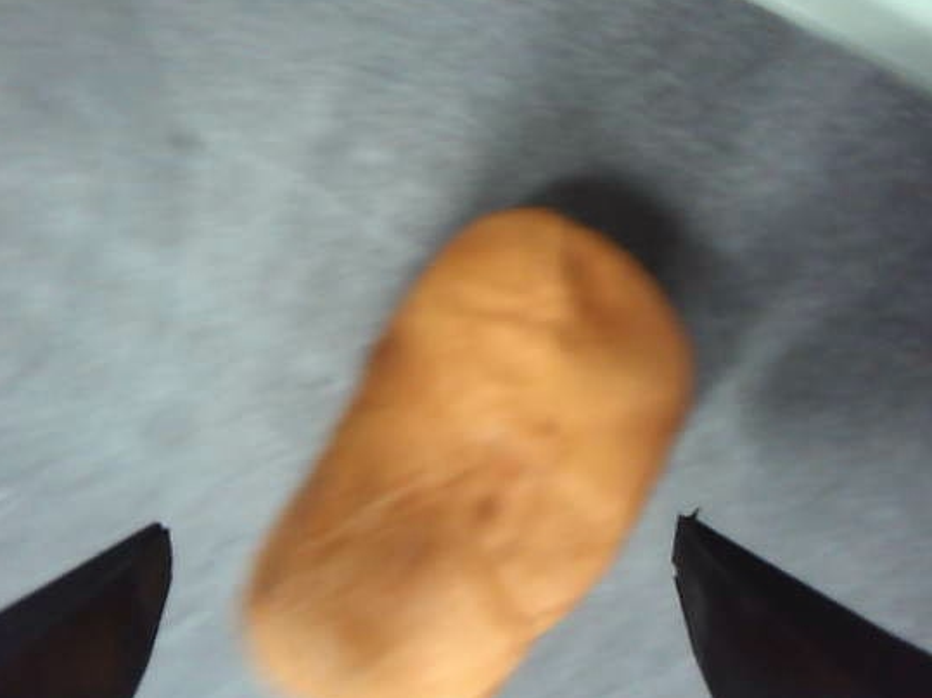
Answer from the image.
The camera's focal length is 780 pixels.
Given the wrist camera frame, should the end effector be moved up or down to point directly at the potato?
Answer:
up
